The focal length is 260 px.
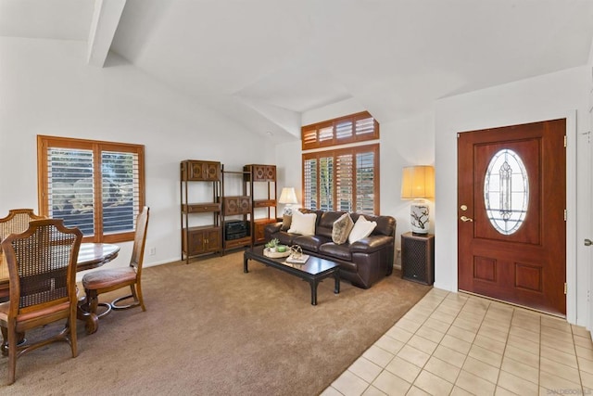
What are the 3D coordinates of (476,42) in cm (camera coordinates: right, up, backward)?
(176, 152, -251)

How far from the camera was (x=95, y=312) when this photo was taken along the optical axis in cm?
263

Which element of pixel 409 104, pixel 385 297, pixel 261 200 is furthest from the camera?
pixel 261 200

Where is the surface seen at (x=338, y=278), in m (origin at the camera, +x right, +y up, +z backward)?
(0.54, -1.04, -3.30)

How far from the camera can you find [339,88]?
14.7 ft

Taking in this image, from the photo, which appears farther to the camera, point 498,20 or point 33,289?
point 498,20

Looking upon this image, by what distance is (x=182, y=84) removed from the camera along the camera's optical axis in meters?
4.58

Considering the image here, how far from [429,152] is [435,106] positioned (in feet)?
2.59

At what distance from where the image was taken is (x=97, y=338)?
238 cm

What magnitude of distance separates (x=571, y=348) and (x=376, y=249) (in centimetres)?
193

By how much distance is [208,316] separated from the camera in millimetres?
2770

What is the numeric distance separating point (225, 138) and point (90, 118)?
7.47 feet

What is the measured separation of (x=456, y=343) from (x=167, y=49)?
16.2 ft

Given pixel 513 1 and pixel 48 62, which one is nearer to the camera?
pixel 513 1

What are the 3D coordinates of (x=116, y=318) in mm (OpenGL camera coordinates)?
(-1917, -1281, -2725)

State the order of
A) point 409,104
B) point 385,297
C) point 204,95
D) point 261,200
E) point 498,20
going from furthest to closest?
point 261,200, point 204,95, point 409,104, point 385,297, point 498,20

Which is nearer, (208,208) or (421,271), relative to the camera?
(421,271)

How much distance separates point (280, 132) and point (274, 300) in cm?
377

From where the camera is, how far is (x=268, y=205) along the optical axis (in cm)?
598

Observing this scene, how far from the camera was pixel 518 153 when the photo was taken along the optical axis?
112 inches

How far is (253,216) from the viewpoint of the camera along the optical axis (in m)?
5.68

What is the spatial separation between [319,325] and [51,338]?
231 centimetres

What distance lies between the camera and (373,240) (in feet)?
12.0
